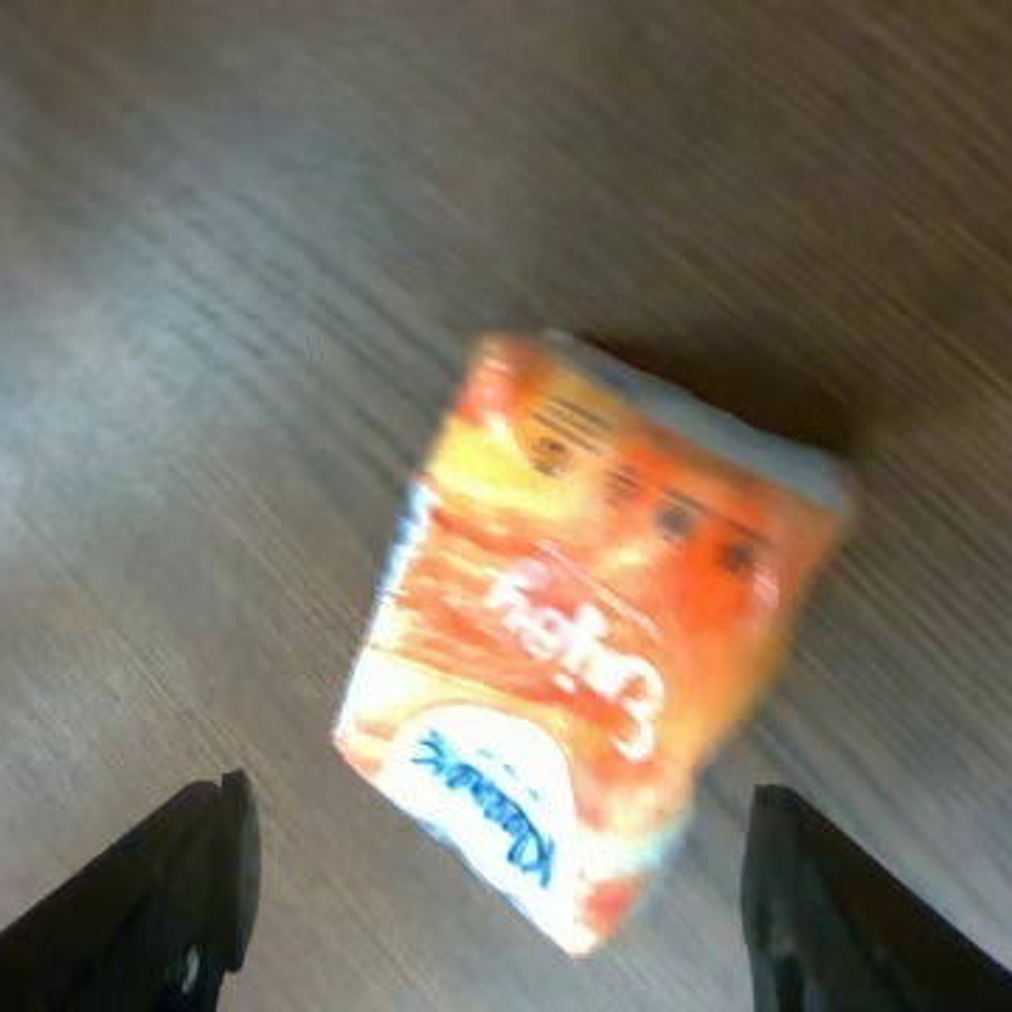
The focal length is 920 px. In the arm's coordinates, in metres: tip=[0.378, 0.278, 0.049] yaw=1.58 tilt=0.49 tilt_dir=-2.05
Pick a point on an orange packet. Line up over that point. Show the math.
Orange packet: pixel (617, 535)
Spot straight below the gripper: (559, 736)
Offset right in the picture ~ 0.005 m
Offset up in the picture ~ 0.027 m
Picture right, in the arm's axes = (cos(yaw), sin(yaw)) = (cos(1.58), sin(1.58)) = (-0.009, 1.000)
Picture up, in the arm's axes = (-sin(yaw), cos(yaw)) = (-1.000, -0.009)
Move = offset right * picture right + offset up * picture up = 0.005 * (-0.009, 1.000) + 0.027 * (-1.000, -0.009) = (-0.027, 0.005) m
New position = tip + move = (0.378, 0.278) + (-0.027, 0.005) = (0.351, 0.283) m
Distance to move = sqrt((-0.027)**2 + 0.005**2) = 0.027 m
Lined up to begin with (within 0.02 m)? 0.027 >= 0.02, so no
